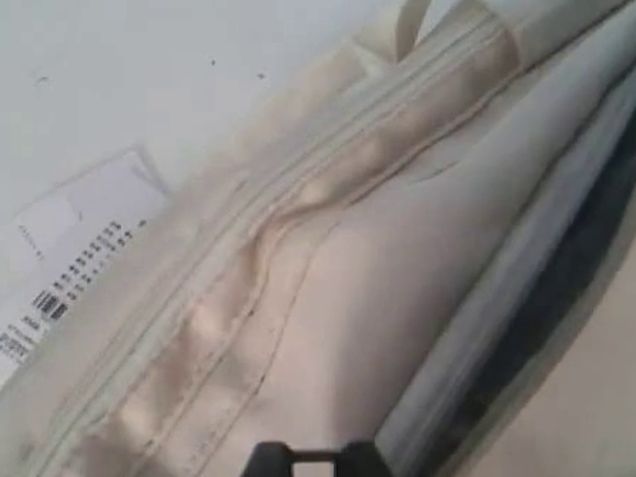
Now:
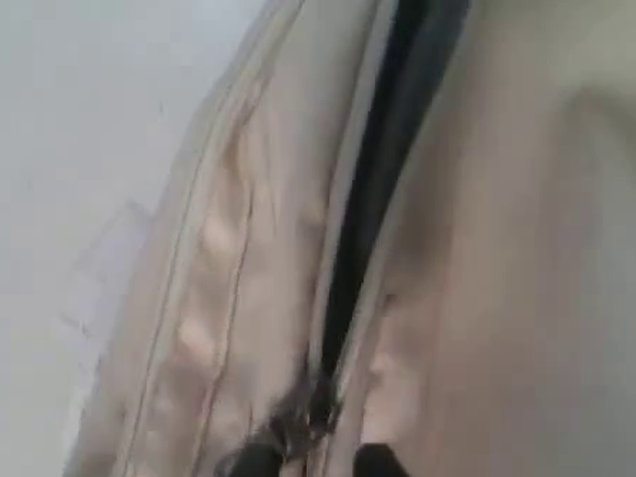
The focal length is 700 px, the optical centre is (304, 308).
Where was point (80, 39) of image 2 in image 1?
out of view
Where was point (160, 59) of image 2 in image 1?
[237, 19]
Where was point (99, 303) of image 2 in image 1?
[66, 260]
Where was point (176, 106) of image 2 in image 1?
[233, 79]
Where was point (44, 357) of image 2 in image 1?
out of view
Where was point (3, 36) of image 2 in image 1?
out of view
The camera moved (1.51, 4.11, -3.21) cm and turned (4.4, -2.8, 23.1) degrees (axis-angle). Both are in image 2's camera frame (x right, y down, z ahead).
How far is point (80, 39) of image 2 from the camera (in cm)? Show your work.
Match in image 1: out of view, so can't triangulate
Depth by eye ~ 37.8 cm
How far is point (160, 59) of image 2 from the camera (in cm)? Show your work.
Match in image 1: (237, 19)
Lens distortion: small
Corrected for the turn = (237, 19) rotated by (-4.4, 2.8, -23.1) degrees = (178, 121)
Shift in y = 121 - 59 = 62 px
Pixels from centre = 121 - 308 = -187 px
Depth = (focal length * move down - pixels from centre * move ahead) / shift = (700 * 4.11 - (-187) * (-3.21)) / 62 = (2877 - 600.27) / 62 = 2276.73 / 62 = 36.7 cm
